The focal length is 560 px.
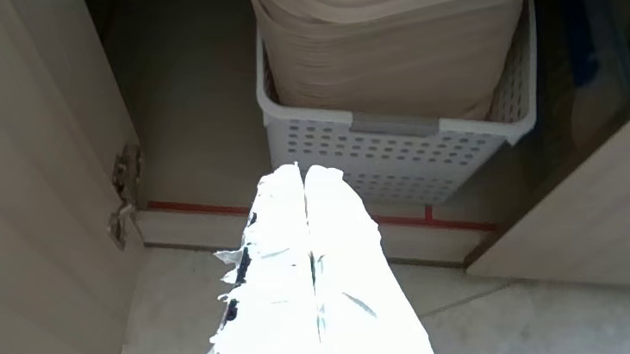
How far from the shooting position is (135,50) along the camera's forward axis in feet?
2.59

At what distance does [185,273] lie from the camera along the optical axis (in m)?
0.73

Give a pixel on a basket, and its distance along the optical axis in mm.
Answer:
[393,148], 577 mm

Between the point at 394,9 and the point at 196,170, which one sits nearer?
the point at 394,9

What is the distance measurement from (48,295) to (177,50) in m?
0.47

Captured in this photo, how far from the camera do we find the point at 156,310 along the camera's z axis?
2.295ft

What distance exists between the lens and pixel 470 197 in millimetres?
714

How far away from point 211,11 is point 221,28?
1.45 inches

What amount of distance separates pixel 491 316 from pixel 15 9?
643mm

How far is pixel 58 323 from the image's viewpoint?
443 mm

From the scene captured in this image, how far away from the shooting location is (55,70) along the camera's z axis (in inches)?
15.94

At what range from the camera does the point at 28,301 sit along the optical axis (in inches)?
15.25

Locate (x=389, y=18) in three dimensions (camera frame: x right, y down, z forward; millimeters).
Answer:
(55, -120, 445)

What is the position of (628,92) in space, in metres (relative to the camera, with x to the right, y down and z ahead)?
(0.283, -0.076, 0.548)

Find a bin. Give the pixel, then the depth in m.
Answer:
(393, 16), 0.443 m

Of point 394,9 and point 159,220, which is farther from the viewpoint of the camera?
point 159,220

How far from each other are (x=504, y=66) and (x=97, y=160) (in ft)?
1.33

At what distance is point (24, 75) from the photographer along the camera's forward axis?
354 mm
